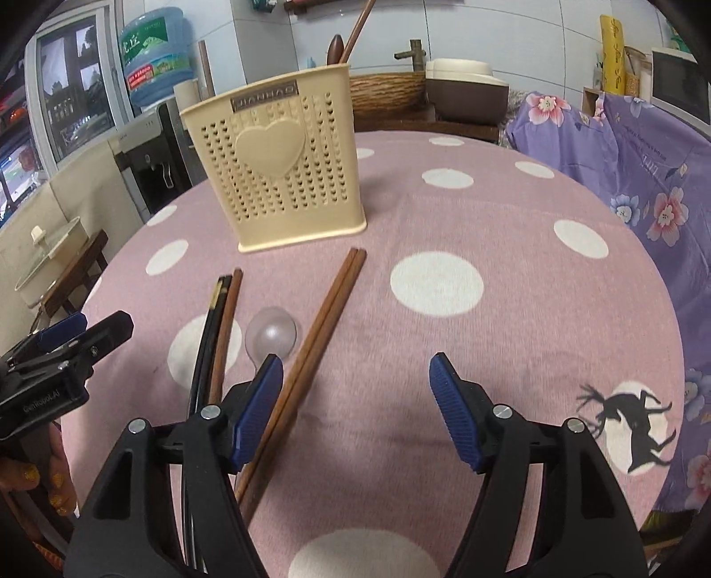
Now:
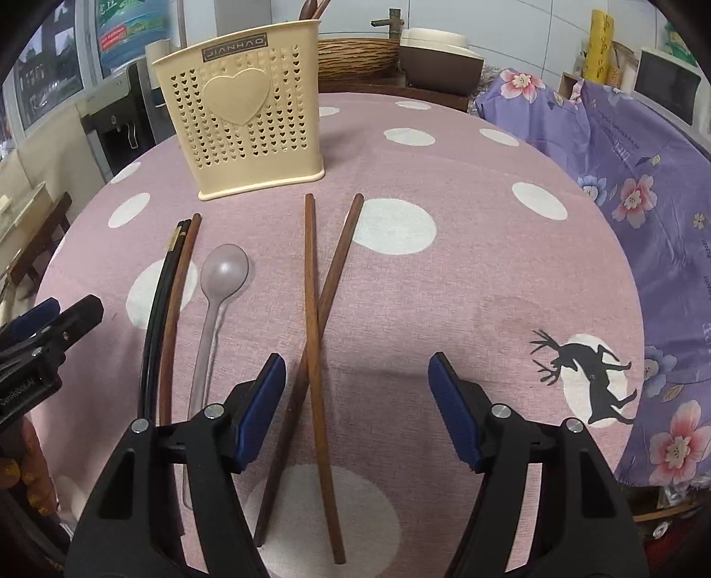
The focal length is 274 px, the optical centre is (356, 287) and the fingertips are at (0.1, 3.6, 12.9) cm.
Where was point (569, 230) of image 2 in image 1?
[611, 269]
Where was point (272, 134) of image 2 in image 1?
[311, 187]
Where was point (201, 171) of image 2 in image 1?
[239, 224]
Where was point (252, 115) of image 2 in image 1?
[289, 168]
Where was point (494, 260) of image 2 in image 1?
[541, 314]
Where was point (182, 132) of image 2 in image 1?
[217, 185]
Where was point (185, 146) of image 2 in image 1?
[222, 198]
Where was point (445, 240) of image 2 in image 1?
[492, 296]
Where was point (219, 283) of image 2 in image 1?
[266, 348]
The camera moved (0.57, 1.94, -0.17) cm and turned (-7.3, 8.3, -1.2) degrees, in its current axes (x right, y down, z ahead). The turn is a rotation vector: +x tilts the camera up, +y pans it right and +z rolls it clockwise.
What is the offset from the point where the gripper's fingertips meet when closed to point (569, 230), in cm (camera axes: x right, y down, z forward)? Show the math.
Match in image 1: (611, 269)
Lens distortion: too large to triangulate
Depth: about 21.1 cm
Right of the camera: about 21.7 cm
Down from the camera: about -5.7 cm
Offset = (right, down, depth) - fingertips = (21.7, -5.7, 21.1) - (0.1, 3.6, 12.9) = (21.6, -9.3, 8.2) cm
Would the fingertips close on that exact spot? no
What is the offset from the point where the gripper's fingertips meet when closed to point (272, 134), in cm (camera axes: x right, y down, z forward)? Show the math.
Match in image 1: (311, 187)
Lens distortion: too large to triangulate
Depth: about 20.7 cm
Right of the camera: about -7.4 cm
Down from the camera: about -13.5 cm
Offset = (right, down, depth) - fingertips = (-7.4, -13.5, 20.7) - (0.1, 3.6, 12.9) = (-7.5, -17.1, 7.8) cm
Would the fingertips close on that exact spot? no
